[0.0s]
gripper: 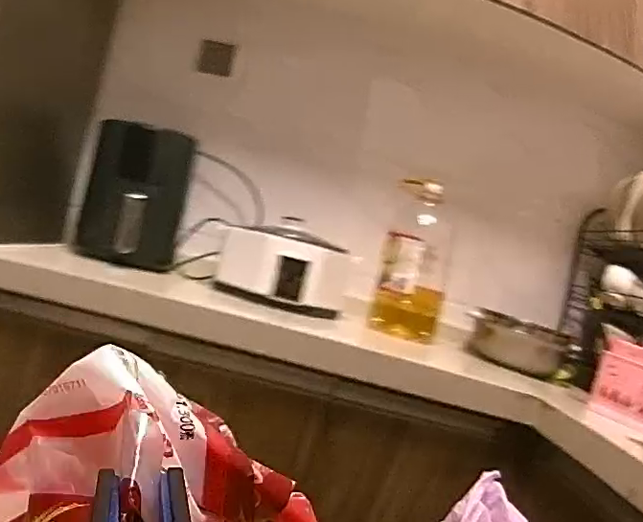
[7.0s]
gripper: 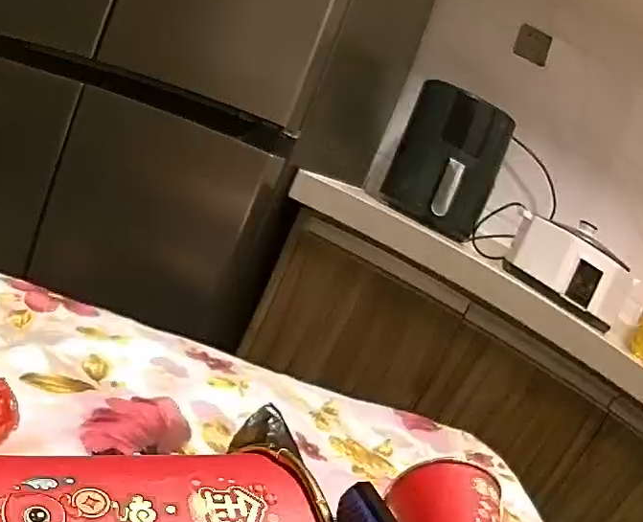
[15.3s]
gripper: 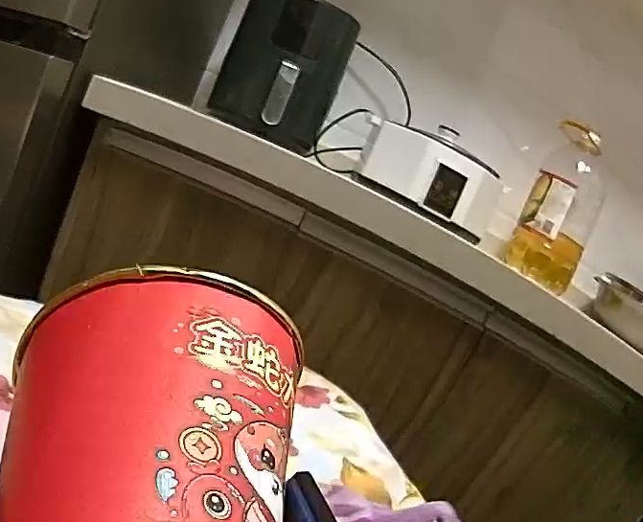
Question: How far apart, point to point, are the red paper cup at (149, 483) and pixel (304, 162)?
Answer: 2.3 feet

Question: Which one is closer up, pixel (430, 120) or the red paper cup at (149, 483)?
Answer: The red paper cup at (149, 483)

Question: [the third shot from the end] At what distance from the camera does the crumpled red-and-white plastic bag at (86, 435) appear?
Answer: 0.4 feet

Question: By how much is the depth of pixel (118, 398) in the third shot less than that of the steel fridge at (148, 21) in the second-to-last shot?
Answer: 2.6 feet

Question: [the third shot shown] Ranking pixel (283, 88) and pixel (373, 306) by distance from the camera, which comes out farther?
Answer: Pixel (283, 88)

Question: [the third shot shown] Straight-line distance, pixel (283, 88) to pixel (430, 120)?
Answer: 1.4 feet

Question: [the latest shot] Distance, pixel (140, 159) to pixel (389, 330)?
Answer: 1.4 feet

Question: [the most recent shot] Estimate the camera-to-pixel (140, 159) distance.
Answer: 2.6 feet

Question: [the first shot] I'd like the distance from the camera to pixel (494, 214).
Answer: 5.0 feet

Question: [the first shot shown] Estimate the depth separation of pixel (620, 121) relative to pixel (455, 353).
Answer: 1.1 feet

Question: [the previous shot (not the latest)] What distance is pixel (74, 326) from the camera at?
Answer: 1.4 feet

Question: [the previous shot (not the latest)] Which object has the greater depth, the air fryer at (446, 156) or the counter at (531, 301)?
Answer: The air fryer

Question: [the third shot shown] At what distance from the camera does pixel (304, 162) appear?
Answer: 2.5 feet

